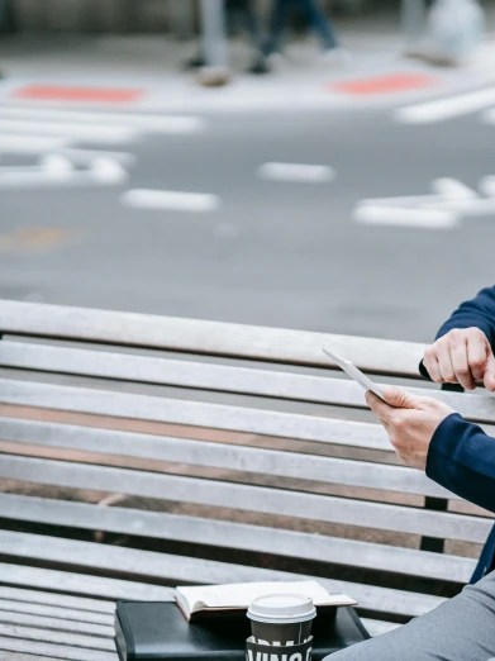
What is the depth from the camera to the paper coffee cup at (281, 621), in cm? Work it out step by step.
Edges: (246, 613), (317, 613)
True span across the view ≈ 14.1 cm
Span in pixels = 317 − 246 = 71 px
Focal length ≈ 1320 px
Depth = focal length × true span / span in pixels = 1320 × 14.1 / 71 = 262.1 cm
